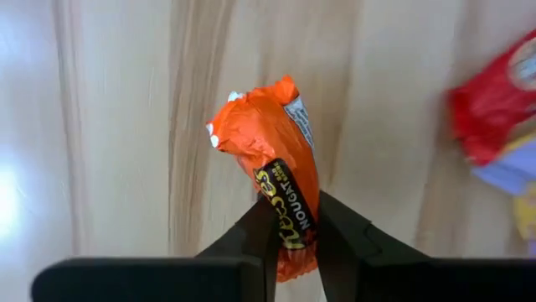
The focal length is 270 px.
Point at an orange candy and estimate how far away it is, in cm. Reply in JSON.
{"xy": [272, 159], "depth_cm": 8.8}
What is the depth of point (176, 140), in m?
0.139
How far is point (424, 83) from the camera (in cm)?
12.6
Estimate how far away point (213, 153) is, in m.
0.140
